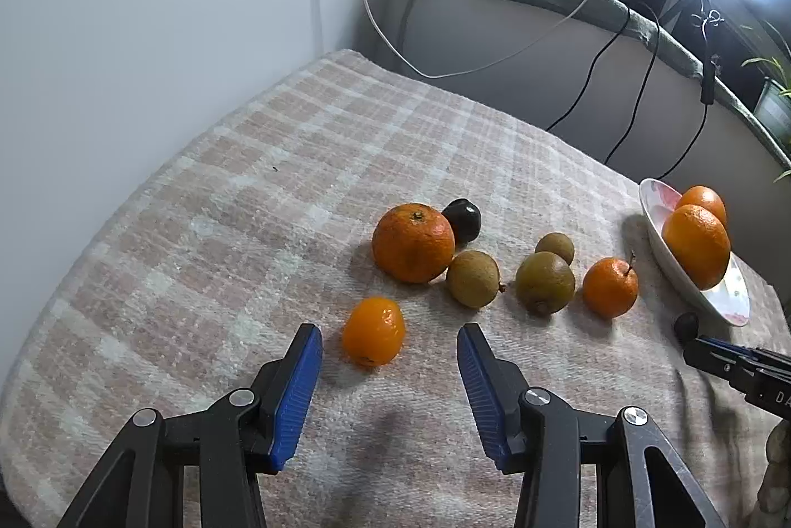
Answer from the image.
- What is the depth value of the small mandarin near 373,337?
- 12 cm
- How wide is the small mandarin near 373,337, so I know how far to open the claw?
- 2 cm
